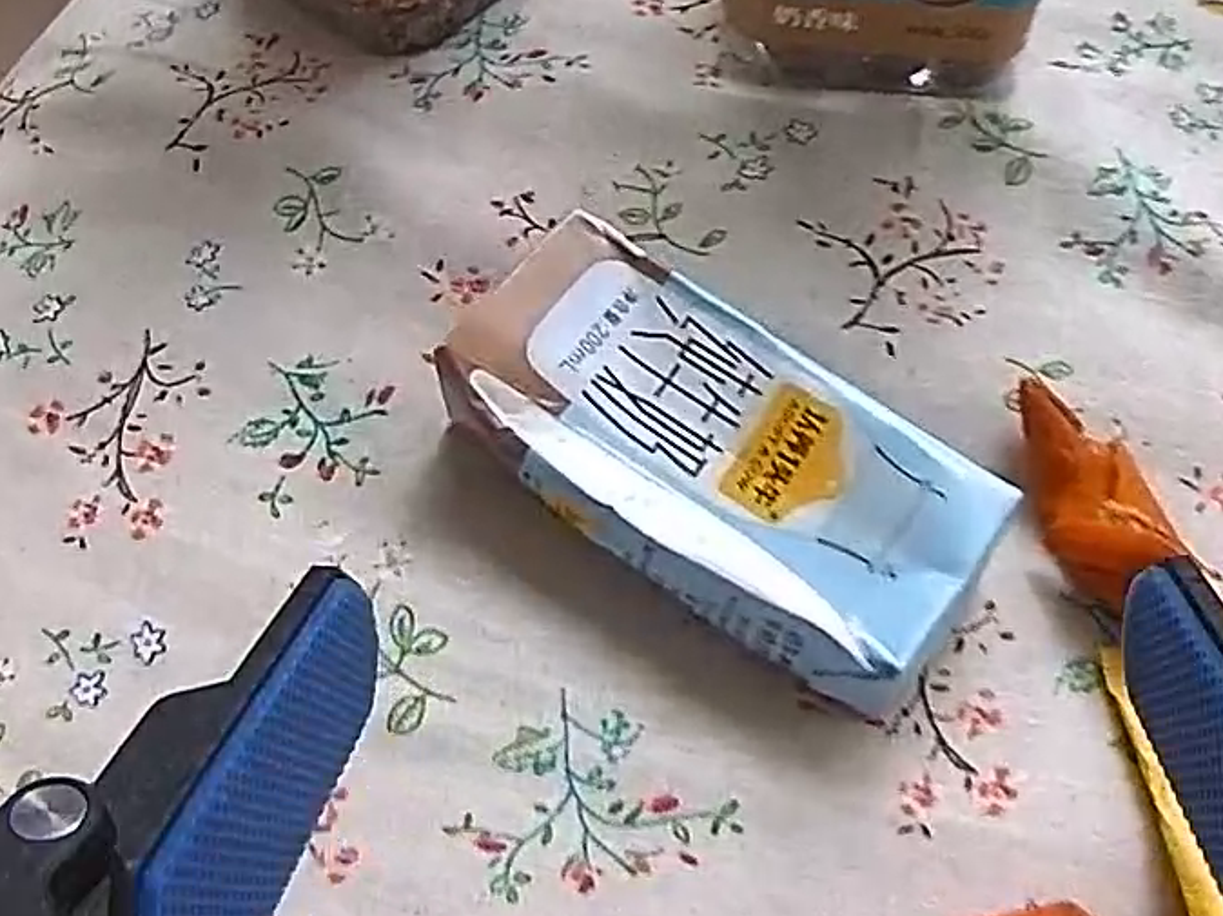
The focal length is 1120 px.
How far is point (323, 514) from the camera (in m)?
0.240
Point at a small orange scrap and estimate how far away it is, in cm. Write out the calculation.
Location: (1100, 517)
Edge pixels: (1036, 514), (1134, 457)
Size in pixels = √((1134 - 1036)² + (514 - 457)²) = 113 px
Actual size ≈ 2.7 cm
Depth = focal length × actual size / size in pixels = 1120 × 2.7 / 113 = 26.8 cm
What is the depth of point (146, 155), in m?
0.294
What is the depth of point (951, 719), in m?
0.228
